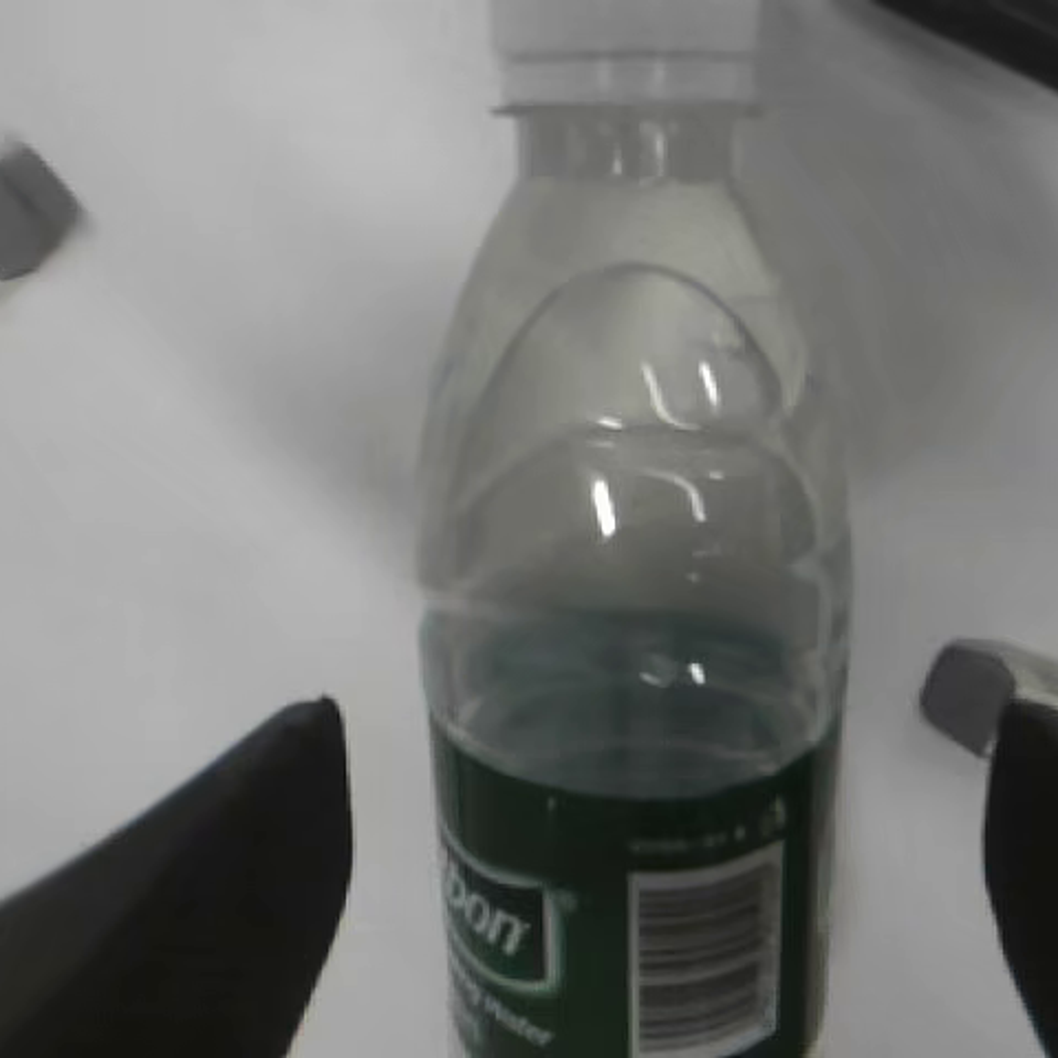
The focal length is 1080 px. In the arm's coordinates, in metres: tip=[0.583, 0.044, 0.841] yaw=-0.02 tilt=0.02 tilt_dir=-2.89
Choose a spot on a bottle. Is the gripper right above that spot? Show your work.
Bottle: at (635, 527)
Spot straight below the gripper: (665, 750)
Gap right in the image ≈ -0.004 m
Gap up in the image ≈ 0.027 m
Image right, in the arm's axes = (cos(yaw), sin(yaw)) = (cos(-0.02), sin(-0.02)) = (1.000, -0.020)
Image up, in the arm's axes = (-sin(yaw), cos(yaw)) = (0.020, 1.000)
Move = gap right × image right + gap up × image up = -0.004 × (1.000, -0.020) + 0.027 × (0.020, 1.000) = (-0.003, 0.027) m
Goal = tip + move = (0.583, 0.044) + (-0.003, 0.027) = (0.580, 0.071) m
Distance to move = √((-0.003)² + 0.027²) = 0.027 m
Lined up (within 0.02 m)? 0.027 ≥ 0.02, so no
